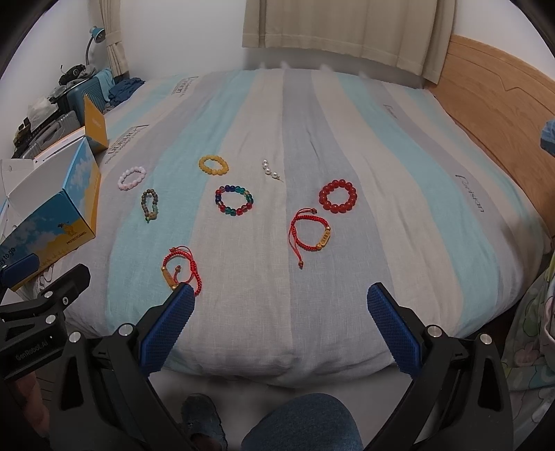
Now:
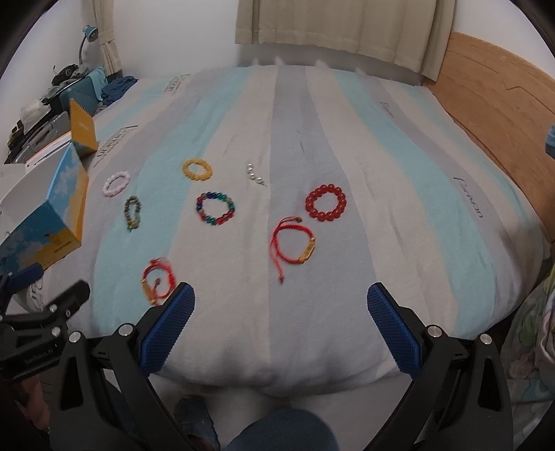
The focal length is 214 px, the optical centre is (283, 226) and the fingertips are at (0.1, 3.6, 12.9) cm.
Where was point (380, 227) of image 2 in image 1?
[390, 220]
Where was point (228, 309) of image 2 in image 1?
[250, 294]
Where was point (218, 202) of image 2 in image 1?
[236, 194]
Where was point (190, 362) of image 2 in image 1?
[211, 349]
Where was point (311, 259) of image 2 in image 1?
[327, 247]
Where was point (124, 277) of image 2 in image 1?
[141, 266]
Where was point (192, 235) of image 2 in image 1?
[212, 225]
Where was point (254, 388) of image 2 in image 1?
[266, 380]
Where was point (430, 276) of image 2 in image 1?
[437, 267]
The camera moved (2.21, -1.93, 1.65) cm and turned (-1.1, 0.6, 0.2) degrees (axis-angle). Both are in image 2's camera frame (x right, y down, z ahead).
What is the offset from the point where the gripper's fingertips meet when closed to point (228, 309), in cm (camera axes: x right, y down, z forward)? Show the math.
In image 1: (250, 294)
Lens distortion: too large to triangulate
Depth: about 23.0 cm
Right of the camera: about -6.4 cm
Down from the camera: about 9.7 cm
Offset = (right, down, depth) - fingertips = (-6.4, 9.7, 23.0) - (0.1, 3.6, 12.9) = (-6.5, 6.1, 10.1) cm
Between the fingers? no
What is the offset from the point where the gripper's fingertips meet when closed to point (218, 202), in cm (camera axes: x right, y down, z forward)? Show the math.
In image 1: (236, 194)
Lens distortion: too large to triangulate
Depth: about 32.8 cm
Right of the camera: about -10.4 cm
Down from the camera: about -3.8 cm
Offset = (right, down, depth) - fingertips = (-10.4, -3.8, 32.8) - (0.1, 3.6, 12.9) = (-10.5, -7.4, 19.9) cm
Between the fingers? no
